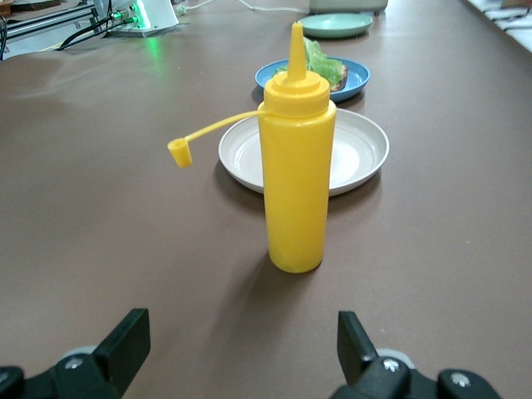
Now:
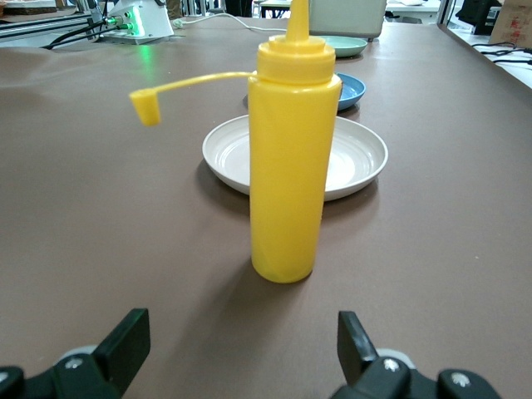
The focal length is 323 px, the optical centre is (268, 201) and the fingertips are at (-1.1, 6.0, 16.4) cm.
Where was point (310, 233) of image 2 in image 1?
[317, 232]
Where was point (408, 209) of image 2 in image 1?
[408, 199]
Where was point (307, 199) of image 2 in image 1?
[313, 206]
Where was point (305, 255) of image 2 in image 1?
[314, 251]
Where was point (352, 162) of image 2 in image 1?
[356, 154]
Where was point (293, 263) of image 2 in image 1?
[304, 257]
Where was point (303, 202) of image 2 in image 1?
[310, 209]
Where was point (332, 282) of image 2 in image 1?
[339, 270]
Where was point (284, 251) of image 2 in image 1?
[296, 248]
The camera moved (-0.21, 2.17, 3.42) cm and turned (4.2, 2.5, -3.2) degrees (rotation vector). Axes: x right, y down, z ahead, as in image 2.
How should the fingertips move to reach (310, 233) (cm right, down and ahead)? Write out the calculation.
Match in image 1: (317, 232)
Lens distortion: small
With the camera's turn undone = (317, 232) rotated by (-4.2, -2.5, 3.2) degrees = (301, 258)
Shift in y = 258 - 233 = 25 px
Pixels from centre = 258 - 201 = 57 px
Depth = (focal length × move down - pixels from centre × move ahead) / shift = (323 × 2.17 - 57 × 3.42) / 25 = (700.91 - 194.94) / 25 = 505.97 / 25 = 20.2 cm
Right of the camera = (x - centre x) × depth / focal length = (310 - 268) × 20.2 / 323 = 2.6 cm
Down from the camera = (y - centre y) × depth / focal length = (233 - 201) × 20.2 / 323 = 2.0 cm
From the fingertips = (right, down, depth) - fingertips = (2.6, 2.0, 20.2) - (-1.1, 6.0, 16.4) = (3.7, -4.0, 3.8) cm
Between the fingers? no
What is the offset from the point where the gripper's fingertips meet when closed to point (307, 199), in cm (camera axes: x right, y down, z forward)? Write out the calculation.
Match in image 1: (313, 206)
Lens distortion: small
With the camera's turn undone = (313, 206) rotated by (-4.2, -2.5, 3.2) degrees = (298, 232)
Shift in y = 232 - 199 = 33 px
Pixels from centre = 232 - 201 = 31 px
Depth = (focal length × move down - pixels from centre × move ahead) / shift = (323 × 2.17 - 31 × 3.42) / 33 = (700.91 - 106.02) / 33 = 594.89 / 33 = 18.0 cm
Right of the camera = (x - centre x) × depth / focal length = (307 - 268) × 18.0 / 323 = 2.2 cm
Down from the camera = (y - centre y) × depth / focal length = (199 - 201) × 18.0 / 323 = -0.1 cm
From the fingertips = (right, down, depth) - fingertips = (2.2, -0.1, 18.0) - (-1.1, 6.0, 16.4) = (3.3, -6.1, 1.6) cm
Between the fingers? no
